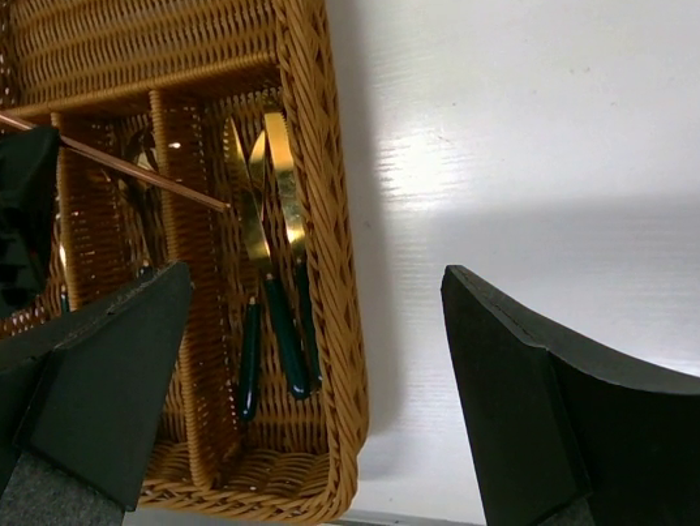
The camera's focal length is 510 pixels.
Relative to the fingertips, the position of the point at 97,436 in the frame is lower.
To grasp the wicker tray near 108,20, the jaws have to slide left.
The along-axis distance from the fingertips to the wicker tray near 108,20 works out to 27.0 cm.
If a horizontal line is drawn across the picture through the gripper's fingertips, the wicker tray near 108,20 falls above it.
